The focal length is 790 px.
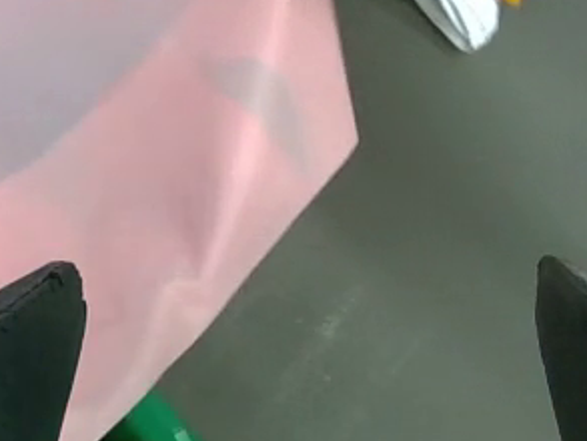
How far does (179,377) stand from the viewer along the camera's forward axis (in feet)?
0.97

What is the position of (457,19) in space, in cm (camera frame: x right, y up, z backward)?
(7.3, 8.9, -34.2)

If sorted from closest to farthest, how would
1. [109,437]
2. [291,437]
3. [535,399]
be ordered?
[109,437], [291,437], [535,399]

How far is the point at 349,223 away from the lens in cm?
32.6

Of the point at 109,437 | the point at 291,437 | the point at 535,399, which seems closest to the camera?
the point at 109,437

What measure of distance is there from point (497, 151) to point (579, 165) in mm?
43

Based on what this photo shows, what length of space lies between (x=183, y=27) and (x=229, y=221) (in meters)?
0.07

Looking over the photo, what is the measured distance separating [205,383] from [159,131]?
0.10 metres

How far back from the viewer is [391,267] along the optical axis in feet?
1.07

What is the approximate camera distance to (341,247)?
0.32 meters

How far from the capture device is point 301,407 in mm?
305

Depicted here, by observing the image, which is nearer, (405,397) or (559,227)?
(405,397)

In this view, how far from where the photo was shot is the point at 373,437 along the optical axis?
309mm

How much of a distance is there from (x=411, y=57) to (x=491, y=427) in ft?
0.54

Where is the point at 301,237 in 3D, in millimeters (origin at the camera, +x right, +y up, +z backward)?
(3, -7, -319)

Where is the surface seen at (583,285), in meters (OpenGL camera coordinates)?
(0.047, -0.011, -0.127)

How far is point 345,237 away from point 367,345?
0.04 m

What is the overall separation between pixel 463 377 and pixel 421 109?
0.12m

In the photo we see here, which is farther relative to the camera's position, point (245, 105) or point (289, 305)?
point (289, 305)

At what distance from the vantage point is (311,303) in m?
0.32

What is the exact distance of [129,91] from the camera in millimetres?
268

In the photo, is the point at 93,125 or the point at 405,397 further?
the point at 405,397

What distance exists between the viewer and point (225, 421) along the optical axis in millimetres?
296
